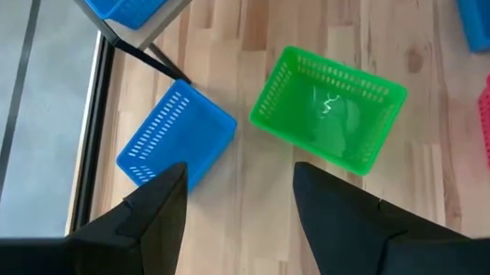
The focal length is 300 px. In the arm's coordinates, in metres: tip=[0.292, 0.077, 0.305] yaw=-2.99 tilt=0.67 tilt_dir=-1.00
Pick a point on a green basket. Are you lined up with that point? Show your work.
Green basket: at (327, 122)
Going straight down, the gripper lands at: (301, 195)
Offset right in the picture ≈ 0.042 m
Offset up in the picture ≈ 0.097 m
Picture right, in the arm's axes = (cos(yaw), sin(yaw)) = (cos(-2.99), sin(-2.99)) = (-0.989, -0.151)
Picture up, in the arm's axes = (-sin(yaw), cos(yaw)) = (0.151, -0.989)
Move = offset right × picture right + offset up × picture up = 0.042 × (-0.989, -0.151) + 0.097 × (0.151, -0.989) = (-0.027, -0.102) m
Target = tip + move = (0.292, 0.077) + (-0.027, -0.102) = (0.265, -0.025) m
Distance to move = √((-0.027)² + (-0.102)²) = 0.106 m
Lined up (within 0.02 m)? 0.106 ≥ 0.02, so no
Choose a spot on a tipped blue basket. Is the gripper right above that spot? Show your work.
Tipped blue basket: at (177, 136)
Going straight down, the gripper lands at: (301, 195)
Offset right in the picture ≈ -0.180 m
Offset up in the picture ≈ 0.092 m
Picture right, in the arm's axes = (cos(yaw), sin(yaw)) = (cos(-2.99), sin(-2.99)) = (-0.989, -0.151)
Picture up, in the arm's axes = (-sin(yaw), cos(yaw)) = (0.151, -0.989)
Move = offset right × picture right + offset up × picture up = -0.180 × (-0.989, -0.151) + 0.092 × (0.151, -0.989) = (0.192, -0.064) m
Target = tip + move = (0.292, 0.077) + (0.192, -0.064) = (0.484, 0.013) m
Distance to move = √(0.192² + (-0.064)²) = 0.202 m
Lined up (within 0.02 m)? 0.202 ≥ 0.02, so no
